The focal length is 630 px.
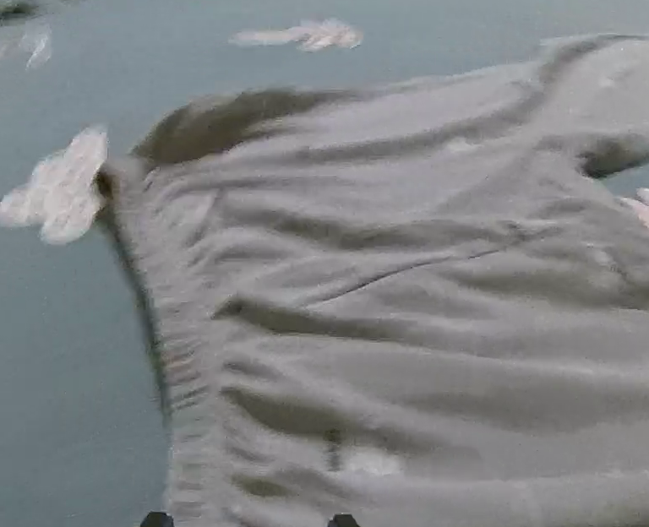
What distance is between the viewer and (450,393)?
244mm

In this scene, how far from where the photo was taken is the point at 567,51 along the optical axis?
20.06 inches

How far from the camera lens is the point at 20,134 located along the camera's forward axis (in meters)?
0.436

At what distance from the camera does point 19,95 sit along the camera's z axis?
0.502 metres

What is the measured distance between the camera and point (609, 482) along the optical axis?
0.696 ft

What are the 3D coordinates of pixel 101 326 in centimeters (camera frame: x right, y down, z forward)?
(-10.1, 2.7, 27.5)

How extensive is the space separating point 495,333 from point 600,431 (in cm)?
6.3

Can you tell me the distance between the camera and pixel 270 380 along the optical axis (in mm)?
239

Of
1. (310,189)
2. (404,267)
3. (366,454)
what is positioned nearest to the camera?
(366,454)

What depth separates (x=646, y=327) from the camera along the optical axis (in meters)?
0.273

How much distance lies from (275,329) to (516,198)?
0.160 m

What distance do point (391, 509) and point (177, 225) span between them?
0.180 meters

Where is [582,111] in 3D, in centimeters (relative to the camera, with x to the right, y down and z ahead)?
(19.3, -11.9, 43.8)

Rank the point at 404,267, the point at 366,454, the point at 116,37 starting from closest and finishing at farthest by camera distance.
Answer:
the point at 366,454 → the point at 404,267 → the point at 116,37

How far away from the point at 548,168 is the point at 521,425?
171 millimetres

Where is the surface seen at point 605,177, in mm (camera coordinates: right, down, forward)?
(181, -61, 379)

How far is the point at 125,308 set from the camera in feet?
0.933

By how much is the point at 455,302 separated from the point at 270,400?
98mm

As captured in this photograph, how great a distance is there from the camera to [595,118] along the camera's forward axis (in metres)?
0.425

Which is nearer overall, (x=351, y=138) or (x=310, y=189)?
(x=310, y=189)

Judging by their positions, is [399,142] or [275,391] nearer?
[275,391]

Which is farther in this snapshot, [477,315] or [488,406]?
[477,315]

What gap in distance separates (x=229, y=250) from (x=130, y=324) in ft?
0.195
